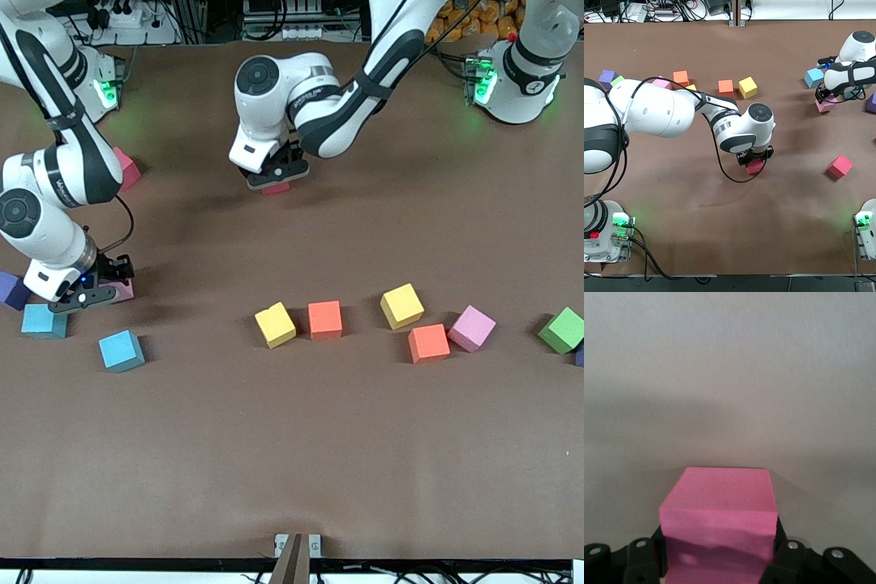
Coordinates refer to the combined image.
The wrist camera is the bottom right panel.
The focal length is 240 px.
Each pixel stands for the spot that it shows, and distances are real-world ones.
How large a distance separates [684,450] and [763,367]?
0.080 m

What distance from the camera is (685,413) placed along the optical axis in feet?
0.537

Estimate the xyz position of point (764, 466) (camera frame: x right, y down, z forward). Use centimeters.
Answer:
(2.5, 2.0, 16.8)

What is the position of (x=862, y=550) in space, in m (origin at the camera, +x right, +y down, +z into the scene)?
(0.104, 0.089, 0.179)

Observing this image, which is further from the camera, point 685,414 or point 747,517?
point 685,414

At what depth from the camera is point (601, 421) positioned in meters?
0.170

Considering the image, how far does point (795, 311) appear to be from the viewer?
143 mm

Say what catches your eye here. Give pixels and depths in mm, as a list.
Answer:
- crimson foam cube [719, 517]: 112 mm

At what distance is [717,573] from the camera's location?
121 mm

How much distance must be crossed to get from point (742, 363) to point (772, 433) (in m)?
0.050

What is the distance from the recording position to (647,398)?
0.163 meters

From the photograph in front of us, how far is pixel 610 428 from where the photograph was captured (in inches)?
6.72

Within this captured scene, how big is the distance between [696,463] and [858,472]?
11.6 centimetres

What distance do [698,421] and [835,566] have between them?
0.378ft

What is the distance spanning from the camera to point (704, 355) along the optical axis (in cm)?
15.3

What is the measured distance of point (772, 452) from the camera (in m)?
0.165

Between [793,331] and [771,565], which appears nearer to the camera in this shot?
[771,565]
